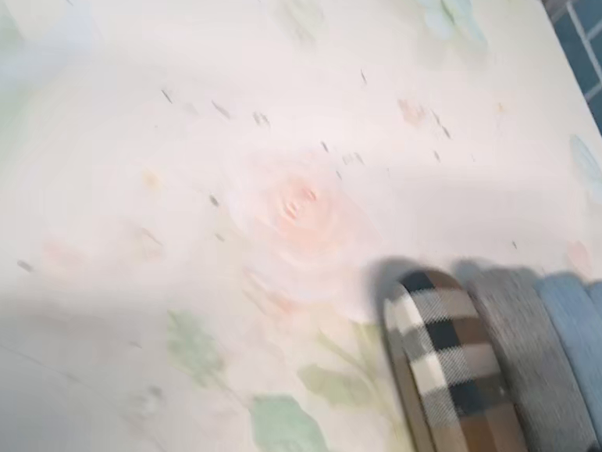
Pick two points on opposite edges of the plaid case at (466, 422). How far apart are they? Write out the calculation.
True span ≈ 6.0 cm
Edge pixels: (412, 439), (514, 407)
Span in the image = √((514 − 412)² + (439 − 407)²) = 107 px
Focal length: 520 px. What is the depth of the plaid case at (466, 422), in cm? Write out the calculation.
Depth = focal length × true span ÷ span in the image = 520 × 6.0 ÷ 107 = 29.2 cm
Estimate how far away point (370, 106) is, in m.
0.38
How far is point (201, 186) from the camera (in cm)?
27.6
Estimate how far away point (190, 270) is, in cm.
25.5
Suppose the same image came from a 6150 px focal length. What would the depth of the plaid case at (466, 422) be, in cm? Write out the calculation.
Depth = focal length × true span ÷ span in the image = 6150 × 6.0 ÷ 107 = 344.9 cm
